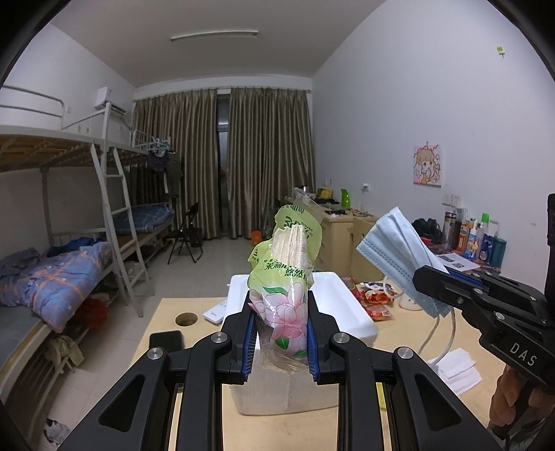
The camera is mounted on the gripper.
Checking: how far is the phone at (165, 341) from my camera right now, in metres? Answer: 0.362
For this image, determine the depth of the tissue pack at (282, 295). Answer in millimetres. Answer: 94
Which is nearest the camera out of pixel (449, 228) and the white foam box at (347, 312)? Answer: white foam box at (347, 312)
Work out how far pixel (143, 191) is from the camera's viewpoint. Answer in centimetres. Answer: 318.0
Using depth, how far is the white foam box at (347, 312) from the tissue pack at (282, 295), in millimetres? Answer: 198
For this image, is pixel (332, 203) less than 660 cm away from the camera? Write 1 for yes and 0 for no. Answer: 1
